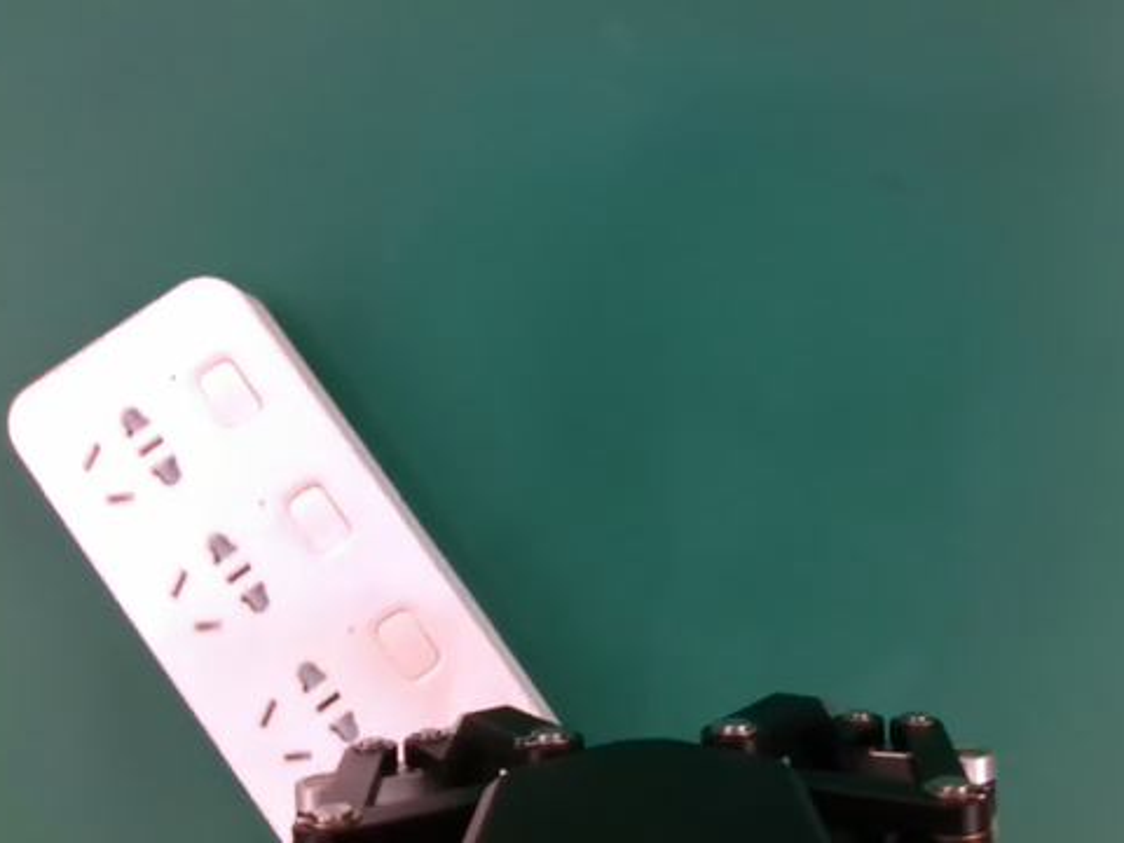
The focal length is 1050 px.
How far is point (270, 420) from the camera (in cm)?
29.3
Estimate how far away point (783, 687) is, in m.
0.316
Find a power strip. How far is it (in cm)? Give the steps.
Location: (298, 605)
Opposite edges: (151, 646), (391, 483)
Apparent size = √((391 - 151)² + (646 - 483)²) = 290 px
Actual size ≈ 7.6 cm
Distance from the camera = focal length × actual size / apparent size = 1050 × 7.6 / 290 = 27.5 cm
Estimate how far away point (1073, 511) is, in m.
0.324
